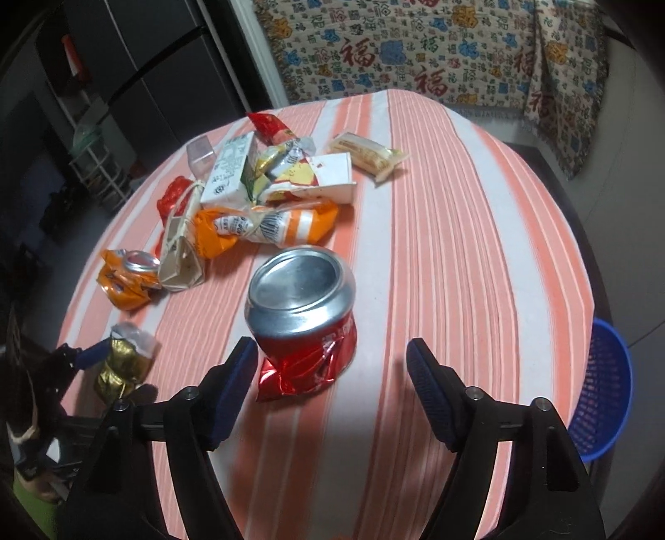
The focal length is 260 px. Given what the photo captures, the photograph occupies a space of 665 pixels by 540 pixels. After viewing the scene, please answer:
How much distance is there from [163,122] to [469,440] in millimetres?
1356

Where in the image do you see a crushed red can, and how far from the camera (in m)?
[304, 320], 0.102 m

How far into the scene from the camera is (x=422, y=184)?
203 millimetres

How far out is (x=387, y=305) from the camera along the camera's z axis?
15.4 cm

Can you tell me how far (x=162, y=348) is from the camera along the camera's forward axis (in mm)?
173

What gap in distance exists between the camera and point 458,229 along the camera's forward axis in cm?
16.9

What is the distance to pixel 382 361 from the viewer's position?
0.136 meters

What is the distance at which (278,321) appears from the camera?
0.103m

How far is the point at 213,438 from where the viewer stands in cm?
6.1

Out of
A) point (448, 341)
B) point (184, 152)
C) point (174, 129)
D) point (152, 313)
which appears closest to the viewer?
point (448, 341)

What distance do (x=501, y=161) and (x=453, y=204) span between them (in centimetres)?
9.3

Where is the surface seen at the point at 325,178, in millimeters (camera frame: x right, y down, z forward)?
(-3, -76, 191)

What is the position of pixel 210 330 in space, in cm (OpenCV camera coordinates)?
(-8.9, 4.1, 17.3)

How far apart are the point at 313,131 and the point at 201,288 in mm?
244

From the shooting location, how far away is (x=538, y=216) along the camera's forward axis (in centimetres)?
15.1

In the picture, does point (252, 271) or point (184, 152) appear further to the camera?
point (184, 152)

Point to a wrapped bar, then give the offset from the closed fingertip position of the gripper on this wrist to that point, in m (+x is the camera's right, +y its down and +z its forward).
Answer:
(366, 156), offset (0.032, -0.143, 0.080)

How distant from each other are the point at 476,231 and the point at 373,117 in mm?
227

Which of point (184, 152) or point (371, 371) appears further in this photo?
point (184, 152)

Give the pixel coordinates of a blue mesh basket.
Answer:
(603,386)
